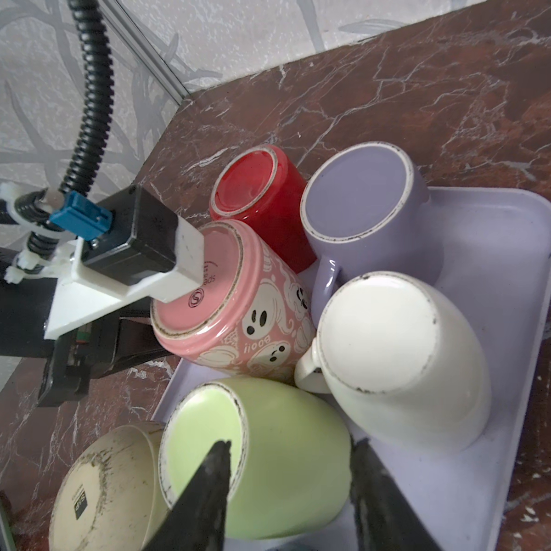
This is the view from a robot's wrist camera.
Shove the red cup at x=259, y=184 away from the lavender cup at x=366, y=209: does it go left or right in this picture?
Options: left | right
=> left
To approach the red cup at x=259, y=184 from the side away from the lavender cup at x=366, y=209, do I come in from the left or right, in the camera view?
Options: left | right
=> left
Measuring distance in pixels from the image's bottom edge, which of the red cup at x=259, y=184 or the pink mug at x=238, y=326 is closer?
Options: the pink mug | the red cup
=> the pink mug
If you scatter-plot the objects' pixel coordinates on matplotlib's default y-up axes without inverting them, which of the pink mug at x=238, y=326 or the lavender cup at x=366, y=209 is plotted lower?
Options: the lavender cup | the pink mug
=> the lavender cup
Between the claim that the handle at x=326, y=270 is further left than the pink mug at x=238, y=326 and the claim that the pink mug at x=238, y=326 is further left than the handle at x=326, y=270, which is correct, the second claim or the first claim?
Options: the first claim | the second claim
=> the second claim
